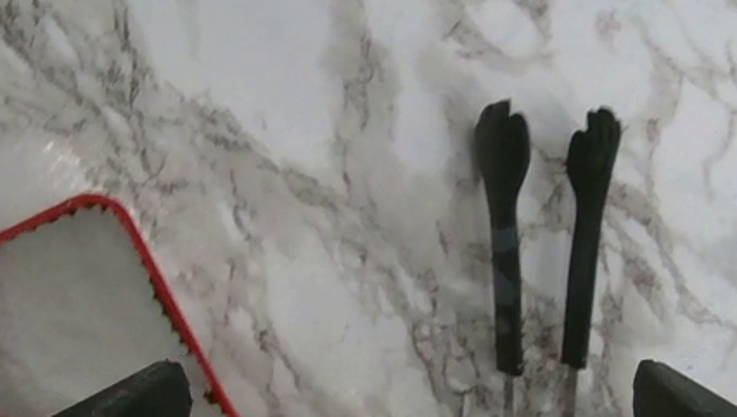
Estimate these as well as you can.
> Tell me the distance from the camera to the surface at (336, 326). No need to be exact.
~33 cm
> So how far away from us is the surface at (391, 274) in this picture? No need to be exact.
~34 cm
> is the surface at (308, 250) nearer to camera compared to the surface at (660, 123)
Write 1 for yes and 0 for no.
1
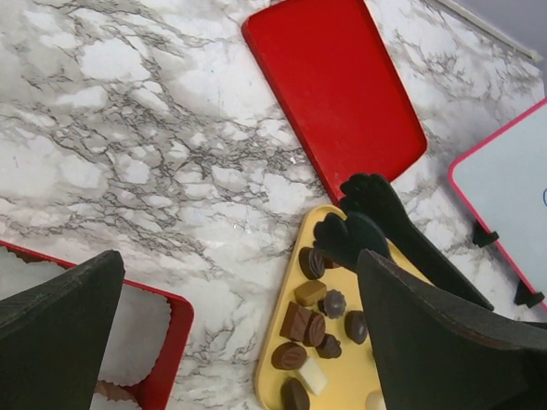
> Tell me the distance from the camera to the surface at (230, 239). No need to be exact.
~39 cm
> So how far away from us is the surface at (450, 379) in this picture? No need to be exact.
~8 cm
> is the surface at (83, 392) nearer to camera compared to the surface at (511, 405)
Write 1 for yes and 0 for no.
0
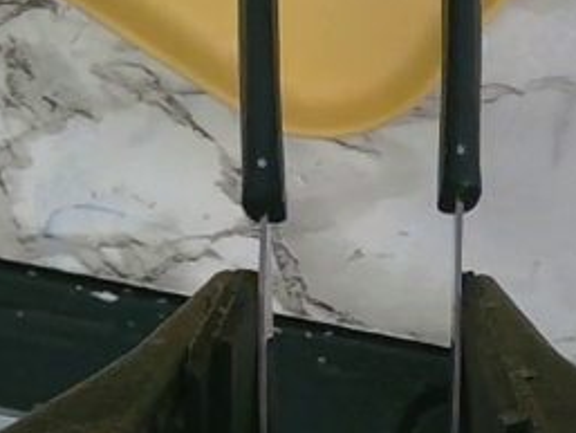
> Tell me the distance from the camera to the surface at (225, 99). No need to be exact.
~24 cm
> So how far away from us is the surface at (43, 1) in this picture? No need to be exact.
~24 cm
> is the surface at (231, 194) nearer to camera compared to the surface at (238, 319)
Write 1 for yes and 0 for no.
0
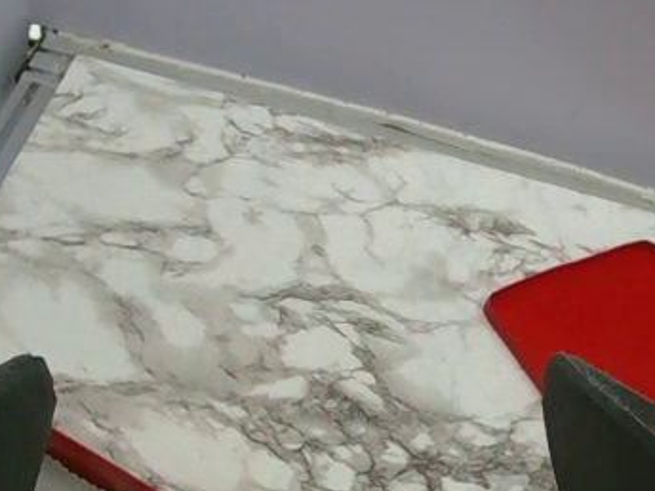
> Tell me the distance from the camera to the surface at (389, 469). No need to be exact.
~55 cm
> So how far away from us is the surface at (459, 31) in this picture? No need to be exact.
~73 cm
> is the surface at (21, 37) nearer to camera compared to the surface at (181, 398)
Write 1 for yes and 0 for no.
0
